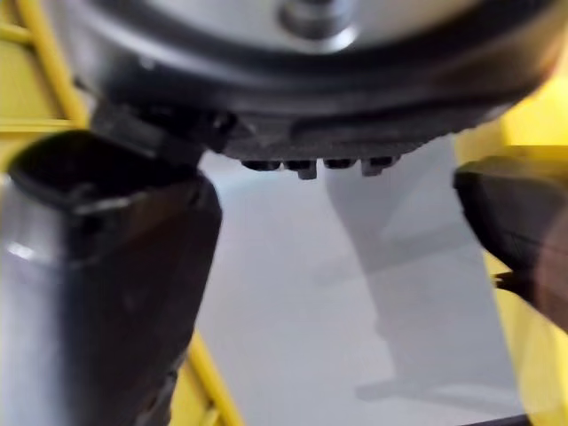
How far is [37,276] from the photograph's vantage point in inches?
1.53

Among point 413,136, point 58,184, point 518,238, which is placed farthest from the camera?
point 518,238

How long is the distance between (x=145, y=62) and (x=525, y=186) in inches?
3.93

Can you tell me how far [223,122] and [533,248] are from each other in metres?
0.094

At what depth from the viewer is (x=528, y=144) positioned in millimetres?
105

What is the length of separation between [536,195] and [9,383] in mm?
126

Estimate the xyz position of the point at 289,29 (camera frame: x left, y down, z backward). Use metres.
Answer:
(0.000, -0.035, -0.050)

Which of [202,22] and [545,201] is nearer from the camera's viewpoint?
[202,22]

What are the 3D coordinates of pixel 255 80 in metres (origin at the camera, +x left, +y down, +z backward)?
(0.006, -0.024, -0.047)

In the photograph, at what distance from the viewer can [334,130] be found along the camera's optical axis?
5.7 centimetres

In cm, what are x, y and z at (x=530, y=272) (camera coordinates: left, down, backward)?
(-7.6, 1.7, -8.5)

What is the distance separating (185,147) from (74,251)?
0.025m

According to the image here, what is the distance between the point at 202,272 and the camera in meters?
0.066

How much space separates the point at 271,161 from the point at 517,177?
0.248ft

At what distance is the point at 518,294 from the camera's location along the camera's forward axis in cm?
9.8

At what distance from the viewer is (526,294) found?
0.302ft

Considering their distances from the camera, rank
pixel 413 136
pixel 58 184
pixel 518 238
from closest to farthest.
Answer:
pixel 58 184 < pixel 413 136 < pixel 518 238

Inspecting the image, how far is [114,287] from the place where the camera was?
44mm

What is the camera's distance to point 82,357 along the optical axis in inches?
1.68

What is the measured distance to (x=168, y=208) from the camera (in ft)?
0.162

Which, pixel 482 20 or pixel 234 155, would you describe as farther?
pixel 234 155

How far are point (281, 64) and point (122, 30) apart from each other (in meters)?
0.025
